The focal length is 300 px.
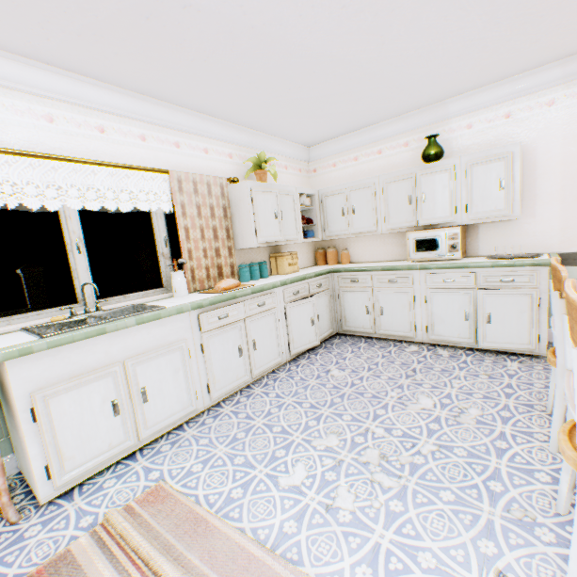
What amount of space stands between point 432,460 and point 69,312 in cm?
323

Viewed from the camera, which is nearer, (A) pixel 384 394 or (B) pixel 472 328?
(A) pixel 384 394

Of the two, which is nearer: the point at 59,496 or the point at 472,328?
the point at 59,496

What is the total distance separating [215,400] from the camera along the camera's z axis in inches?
120

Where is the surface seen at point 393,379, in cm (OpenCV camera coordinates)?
(114, 99, 327)

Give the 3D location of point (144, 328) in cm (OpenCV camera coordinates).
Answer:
(-120, 34, 249)

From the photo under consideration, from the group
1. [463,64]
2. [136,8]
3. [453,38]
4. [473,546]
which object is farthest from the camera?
[463,64]

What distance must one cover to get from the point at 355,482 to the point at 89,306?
9.02 feet

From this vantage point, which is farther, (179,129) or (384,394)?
(179,129)

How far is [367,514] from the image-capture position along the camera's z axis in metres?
1.71

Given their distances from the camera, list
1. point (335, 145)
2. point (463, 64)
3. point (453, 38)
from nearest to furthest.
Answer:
point (453, 38)
point (463, 64)
point (335, 145)

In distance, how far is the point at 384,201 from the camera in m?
4.40

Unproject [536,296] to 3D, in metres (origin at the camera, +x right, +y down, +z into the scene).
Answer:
(2.69, 0.08, 3.29)

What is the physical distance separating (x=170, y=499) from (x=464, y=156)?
14.9ft

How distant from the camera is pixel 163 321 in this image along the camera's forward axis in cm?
262

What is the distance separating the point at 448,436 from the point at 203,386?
216 centimetres

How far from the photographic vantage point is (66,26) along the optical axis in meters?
2.09

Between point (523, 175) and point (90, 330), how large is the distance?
16.1ft

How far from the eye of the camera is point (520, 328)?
342 cm

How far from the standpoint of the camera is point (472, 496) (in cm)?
175

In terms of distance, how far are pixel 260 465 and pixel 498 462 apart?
1.61 metres

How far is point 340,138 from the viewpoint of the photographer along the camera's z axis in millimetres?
4958

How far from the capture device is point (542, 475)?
1847mm
